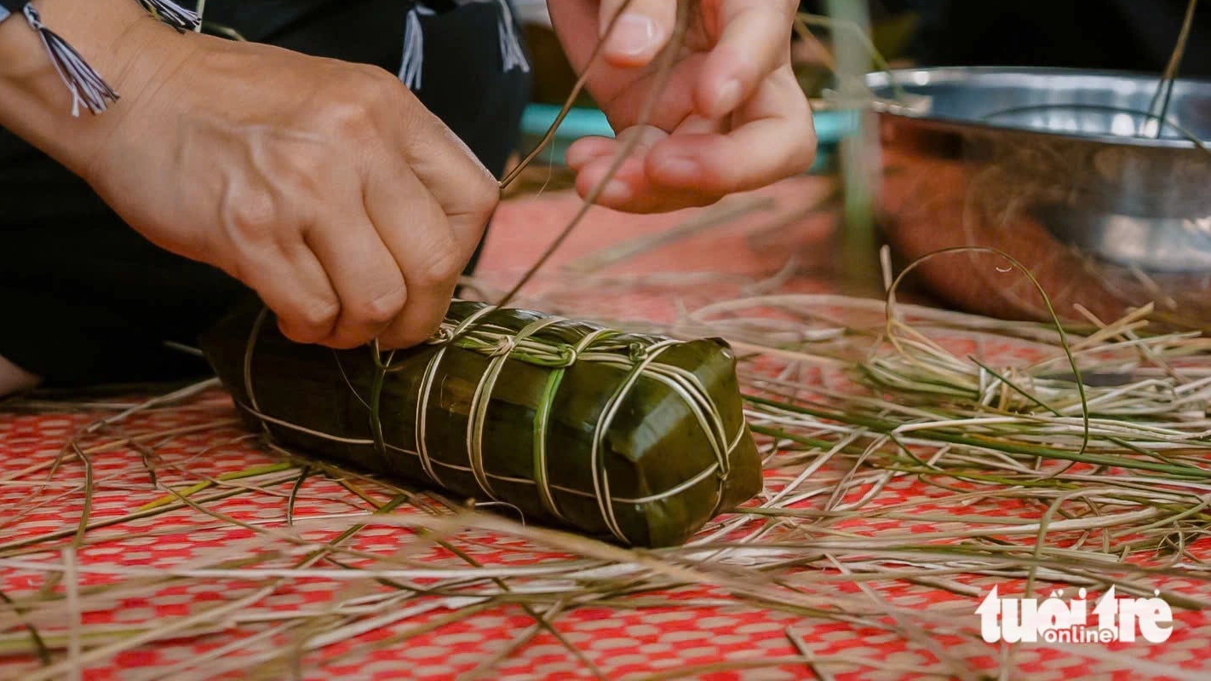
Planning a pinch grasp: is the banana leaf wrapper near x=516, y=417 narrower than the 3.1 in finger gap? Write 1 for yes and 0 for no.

1

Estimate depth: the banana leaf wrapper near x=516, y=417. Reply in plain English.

The distance from the camera to the banana leaf wrapper near x=516, y=417 is 20.2 in.

